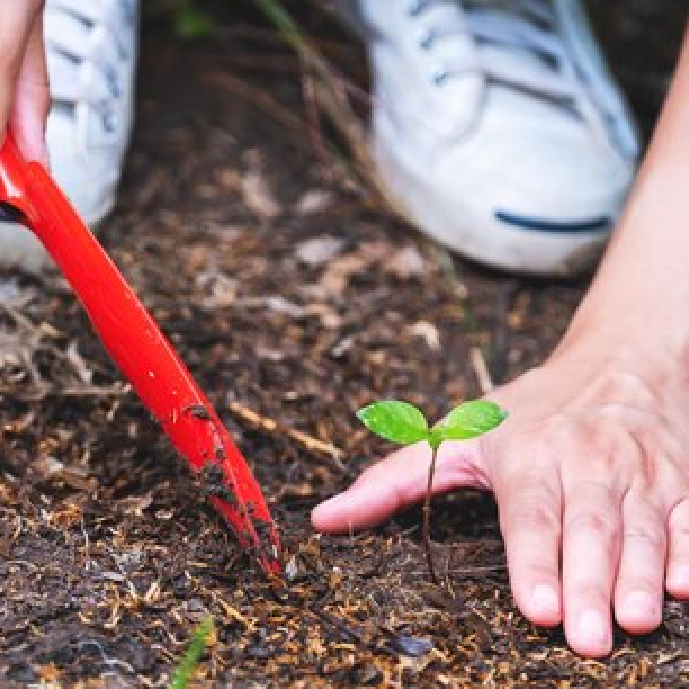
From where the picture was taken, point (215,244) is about 1070 millimeters away.
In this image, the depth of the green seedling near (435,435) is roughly 803 millimeters.
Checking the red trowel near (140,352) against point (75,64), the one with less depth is the red trowel near (140,352).
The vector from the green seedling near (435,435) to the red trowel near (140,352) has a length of 121 millimeters.
